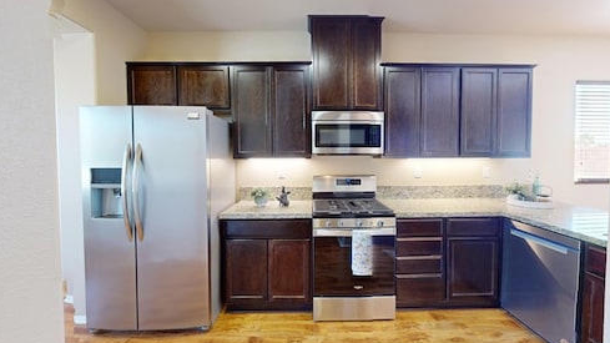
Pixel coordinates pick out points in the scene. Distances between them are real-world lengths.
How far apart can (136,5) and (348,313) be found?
3.24m

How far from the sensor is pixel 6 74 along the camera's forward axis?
0.54 meters

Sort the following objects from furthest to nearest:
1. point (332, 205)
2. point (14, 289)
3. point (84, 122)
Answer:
point (332, 205)
point (84, 122)
point (14, 289)

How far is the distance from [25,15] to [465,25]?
11.9 ft

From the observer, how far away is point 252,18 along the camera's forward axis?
124 inches

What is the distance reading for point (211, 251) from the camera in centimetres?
274

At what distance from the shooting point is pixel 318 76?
3.17 metres

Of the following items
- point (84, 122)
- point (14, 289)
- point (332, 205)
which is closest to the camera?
point (14, 289)

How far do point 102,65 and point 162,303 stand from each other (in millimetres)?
2054

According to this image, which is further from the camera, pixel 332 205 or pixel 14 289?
pixel 332 205

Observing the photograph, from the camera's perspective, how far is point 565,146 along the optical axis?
11.8 ft

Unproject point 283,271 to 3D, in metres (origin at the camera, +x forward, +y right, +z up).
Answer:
(2.95, -0.18, -0.88)

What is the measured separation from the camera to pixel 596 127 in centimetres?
359

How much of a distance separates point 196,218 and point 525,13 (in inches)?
135

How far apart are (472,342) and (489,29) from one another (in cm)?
298

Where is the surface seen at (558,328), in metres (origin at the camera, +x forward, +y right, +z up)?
(2.31, 1.79, -1.10)

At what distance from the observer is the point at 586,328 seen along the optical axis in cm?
209

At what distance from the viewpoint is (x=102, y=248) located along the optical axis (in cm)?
263

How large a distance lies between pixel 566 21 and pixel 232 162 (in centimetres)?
360

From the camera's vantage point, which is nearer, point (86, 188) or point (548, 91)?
point (86, 188)

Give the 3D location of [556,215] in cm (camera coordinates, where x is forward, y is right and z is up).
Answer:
(266, 206, -35)

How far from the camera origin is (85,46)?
2.73 m

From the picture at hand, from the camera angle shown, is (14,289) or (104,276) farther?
(104,276)
